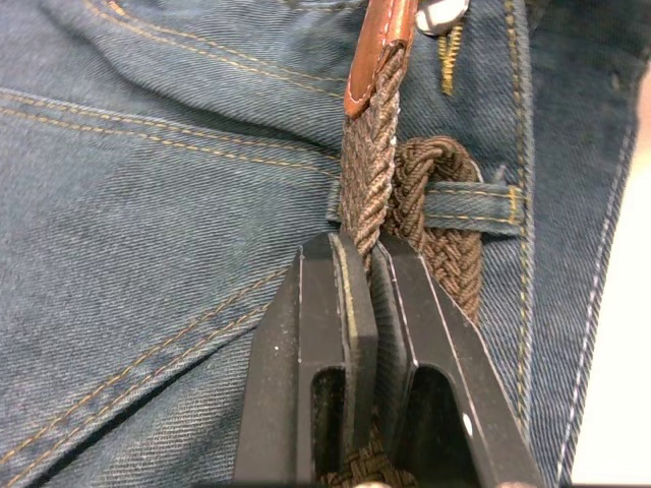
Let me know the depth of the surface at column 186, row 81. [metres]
0.121
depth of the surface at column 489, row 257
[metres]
0.098
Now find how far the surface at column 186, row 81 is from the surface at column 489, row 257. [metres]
0.100
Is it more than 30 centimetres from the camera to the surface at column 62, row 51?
No.
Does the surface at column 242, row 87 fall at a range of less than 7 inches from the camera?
Yes.
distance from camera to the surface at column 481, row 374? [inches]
2.3
